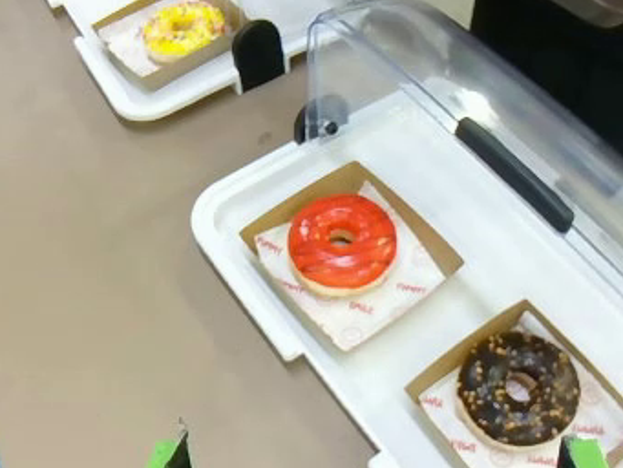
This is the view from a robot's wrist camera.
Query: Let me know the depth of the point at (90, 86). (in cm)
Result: Somewhere near 71.2cm.
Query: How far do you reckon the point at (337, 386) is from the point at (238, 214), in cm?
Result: 18.2cm
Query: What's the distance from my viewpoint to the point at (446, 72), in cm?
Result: Approximately 43.4cm.
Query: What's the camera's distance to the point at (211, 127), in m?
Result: About 0.667m from the camera.
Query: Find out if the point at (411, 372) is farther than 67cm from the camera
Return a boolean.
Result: False
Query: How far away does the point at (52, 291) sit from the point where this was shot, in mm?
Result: I'd say 567mm.
